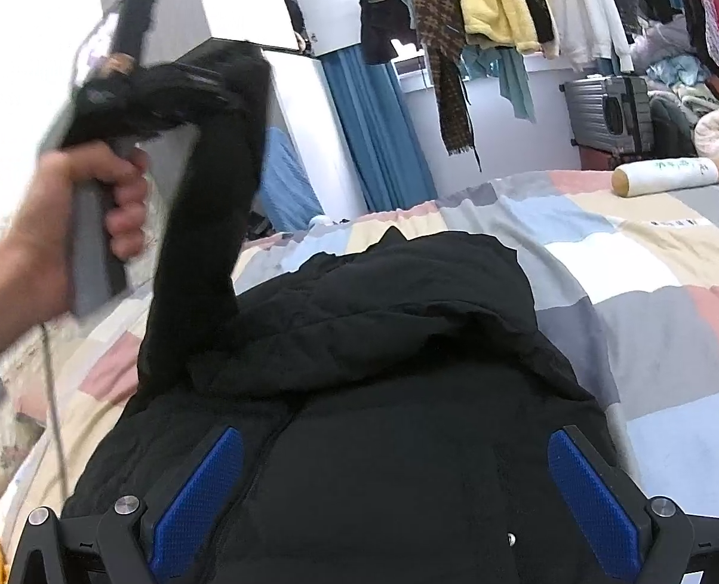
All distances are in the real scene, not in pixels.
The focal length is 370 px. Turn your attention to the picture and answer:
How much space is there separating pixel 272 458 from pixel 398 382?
135mm

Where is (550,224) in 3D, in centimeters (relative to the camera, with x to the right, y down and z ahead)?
(33.6, -12.5, 58.3)

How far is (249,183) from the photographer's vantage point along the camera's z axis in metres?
0.277

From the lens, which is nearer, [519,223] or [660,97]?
[519,223]

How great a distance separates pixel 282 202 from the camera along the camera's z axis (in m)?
1.217

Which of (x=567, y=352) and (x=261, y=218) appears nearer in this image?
(x=567, y=352)

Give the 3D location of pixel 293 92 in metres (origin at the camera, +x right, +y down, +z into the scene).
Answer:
(-0.310, -0.898, 1.457)

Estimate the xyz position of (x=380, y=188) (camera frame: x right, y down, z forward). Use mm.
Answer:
(117, -621, 2148)

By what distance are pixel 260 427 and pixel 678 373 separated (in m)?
0.412

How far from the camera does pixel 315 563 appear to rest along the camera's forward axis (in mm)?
188

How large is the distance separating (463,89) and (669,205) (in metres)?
0.970

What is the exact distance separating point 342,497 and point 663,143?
1.966 meters

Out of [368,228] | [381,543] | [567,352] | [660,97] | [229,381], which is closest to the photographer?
[381,543]

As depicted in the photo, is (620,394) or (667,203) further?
(667,203)

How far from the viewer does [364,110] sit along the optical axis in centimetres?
194.1

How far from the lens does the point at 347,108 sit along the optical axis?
1.954 metres

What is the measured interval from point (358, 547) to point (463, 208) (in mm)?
698

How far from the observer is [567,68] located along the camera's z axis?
1.612 m

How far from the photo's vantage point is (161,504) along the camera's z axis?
0.068 metres

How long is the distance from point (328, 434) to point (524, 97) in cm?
167.4

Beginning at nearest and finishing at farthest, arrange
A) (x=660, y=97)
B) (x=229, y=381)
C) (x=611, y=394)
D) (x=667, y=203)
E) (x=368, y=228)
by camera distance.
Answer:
(x=611, y=394)
(x=229, y=381)
(x=667, y=203)
(x=368, y=228)
(x=660, y=97)

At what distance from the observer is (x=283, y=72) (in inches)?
54.04

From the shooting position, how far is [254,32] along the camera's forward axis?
1146 millimetres
